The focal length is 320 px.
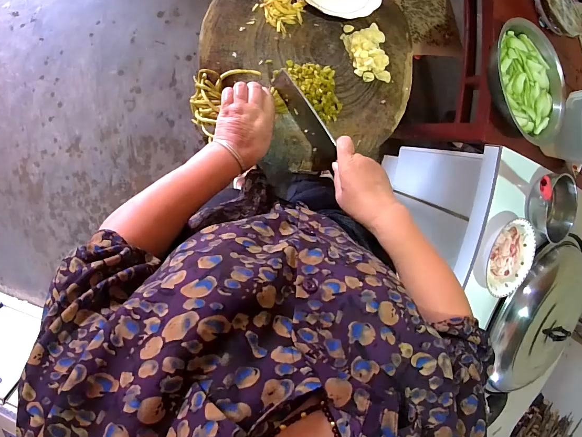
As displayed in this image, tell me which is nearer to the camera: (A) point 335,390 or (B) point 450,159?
(A) point 335,390

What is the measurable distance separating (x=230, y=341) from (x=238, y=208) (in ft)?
0.874

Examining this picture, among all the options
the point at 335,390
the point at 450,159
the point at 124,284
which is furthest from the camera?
the point at 450,159

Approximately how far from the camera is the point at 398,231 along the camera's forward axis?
0.389 metres

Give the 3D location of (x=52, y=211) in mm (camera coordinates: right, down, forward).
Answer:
(-1088, -25, 1198)

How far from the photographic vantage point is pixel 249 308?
21.8cm

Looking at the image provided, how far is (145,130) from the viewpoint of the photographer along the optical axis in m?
1.183

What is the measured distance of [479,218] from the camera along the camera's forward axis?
2.158ft

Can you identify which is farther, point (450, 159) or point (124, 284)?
point (450, 159)

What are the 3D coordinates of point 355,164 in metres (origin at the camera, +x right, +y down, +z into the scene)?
(0.084, -0.067, 0.406)

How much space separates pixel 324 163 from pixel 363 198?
0.151 m

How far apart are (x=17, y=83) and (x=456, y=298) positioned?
177.1 cm

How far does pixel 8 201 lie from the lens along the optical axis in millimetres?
1150

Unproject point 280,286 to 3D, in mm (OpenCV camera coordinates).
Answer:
(-7, 52, 245)

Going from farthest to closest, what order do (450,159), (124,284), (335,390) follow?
(450,159), (124,284), (335,390)

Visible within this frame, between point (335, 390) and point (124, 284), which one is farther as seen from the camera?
point (124, 284)

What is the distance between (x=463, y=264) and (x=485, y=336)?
400mm

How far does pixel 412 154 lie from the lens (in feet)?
3.574

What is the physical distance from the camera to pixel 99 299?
0.241 meters

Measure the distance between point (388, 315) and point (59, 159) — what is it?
147.1 centimetres

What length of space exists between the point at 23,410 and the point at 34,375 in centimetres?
3.1

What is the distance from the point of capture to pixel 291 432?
16.6cm

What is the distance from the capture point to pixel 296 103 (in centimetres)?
48.3
